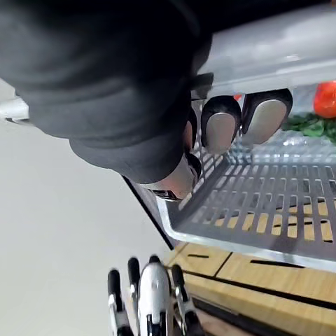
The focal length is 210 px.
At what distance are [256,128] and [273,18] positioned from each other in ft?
0.133

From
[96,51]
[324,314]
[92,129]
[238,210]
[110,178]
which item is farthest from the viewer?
[110,178]

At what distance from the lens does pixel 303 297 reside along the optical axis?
1.539 feet

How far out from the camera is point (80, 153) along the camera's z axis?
87 millimetres

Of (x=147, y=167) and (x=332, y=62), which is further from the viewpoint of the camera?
(x=147, y=167)

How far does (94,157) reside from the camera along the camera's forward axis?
87 millimetres

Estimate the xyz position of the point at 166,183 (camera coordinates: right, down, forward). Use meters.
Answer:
(0.000, 0.007, 0.096)

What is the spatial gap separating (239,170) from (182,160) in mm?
310

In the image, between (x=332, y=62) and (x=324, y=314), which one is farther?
(x=324, y=314)

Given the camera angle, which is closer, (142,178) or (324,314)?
(142,178)

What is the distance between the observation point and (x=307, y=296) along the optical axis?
46.6 centimetres

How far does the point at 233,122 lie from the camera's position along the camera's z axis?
9.3 cm

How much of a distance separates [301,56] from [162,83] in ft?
0.136

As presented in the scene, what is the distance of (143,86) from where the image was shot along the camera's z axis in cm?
6.0

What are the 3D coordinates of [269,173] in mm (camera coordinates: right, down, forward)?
(172, 9, 344)

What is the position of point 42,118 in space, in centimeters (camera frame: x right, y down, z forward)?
(-4.0, -1.6, 7.1)

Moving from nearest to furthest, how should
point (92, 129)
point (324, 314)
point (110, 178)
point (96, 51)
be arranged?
point (96, 51)
point (92, 129)
point (324, 314)
point (110, 178)

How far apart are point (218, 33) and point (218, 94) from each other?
2.1cm

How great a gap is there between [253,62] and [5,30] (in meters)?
0.064

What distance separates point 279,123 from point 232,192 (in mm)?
248

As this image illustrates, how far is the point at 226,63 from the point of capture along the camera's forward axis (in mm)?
70

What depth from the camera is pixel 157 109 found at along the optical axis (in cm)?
6.8

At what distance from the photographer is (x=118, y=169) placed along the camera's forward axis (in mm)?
86
